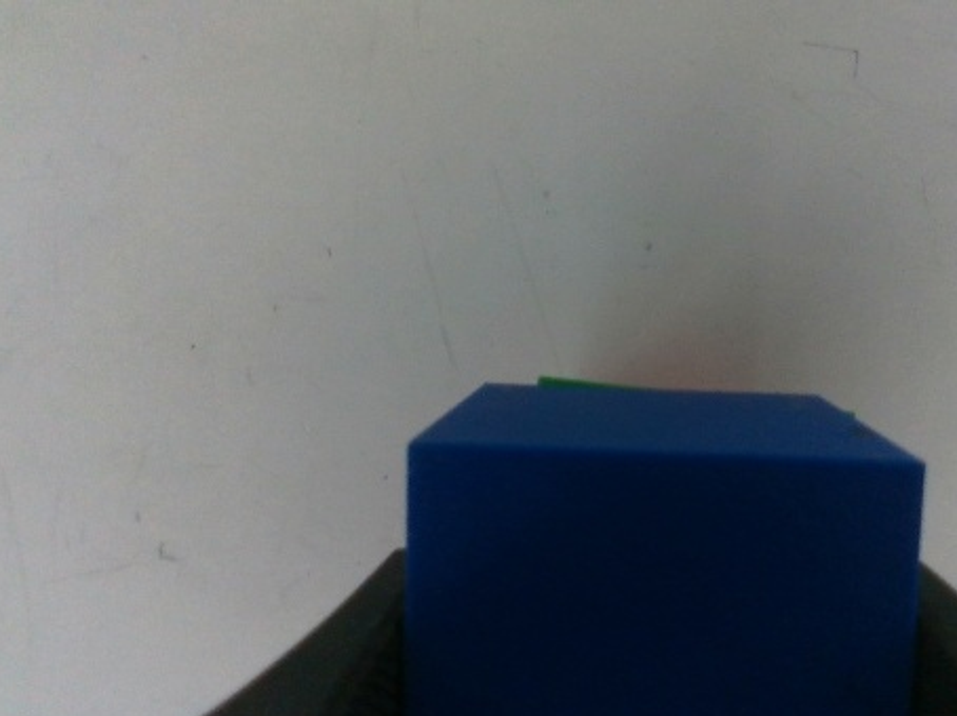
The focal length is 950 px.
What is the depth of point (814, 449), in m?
0.12
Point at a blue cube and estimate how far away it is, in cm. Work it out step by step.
Position in the image: (662, 611)
Edges: (407, 571), (915, 571)
Apparent size = 915 - 407 = 508 px
True size ≈ 5.7 cm
Depth = focal length × true size / apparent size = 950 × 5.7 / 508 = 10.7 cm
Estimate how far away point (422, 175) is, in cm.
24.6
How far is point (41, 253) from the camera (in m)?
0.24
